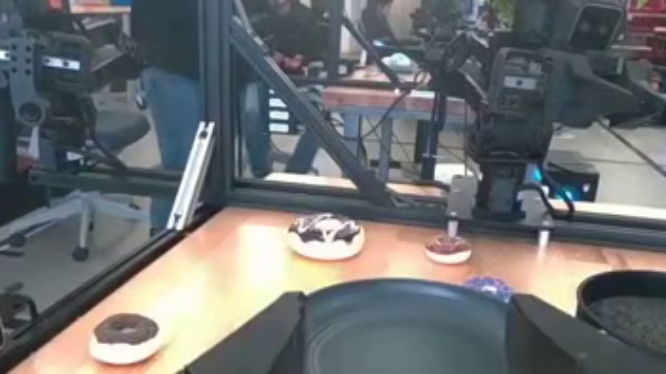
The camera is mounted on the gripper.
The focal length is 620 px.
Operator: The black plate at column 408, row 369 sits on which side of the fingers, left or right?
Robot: Right, no doubt.
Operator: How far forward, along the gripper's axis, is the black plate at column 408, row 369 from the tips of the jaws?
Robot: Still 27.6 cm.
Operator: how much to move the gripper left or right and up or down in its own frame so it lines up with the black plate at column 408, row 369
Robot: Shift 3.5 cm to the right and 18.6 cm down.
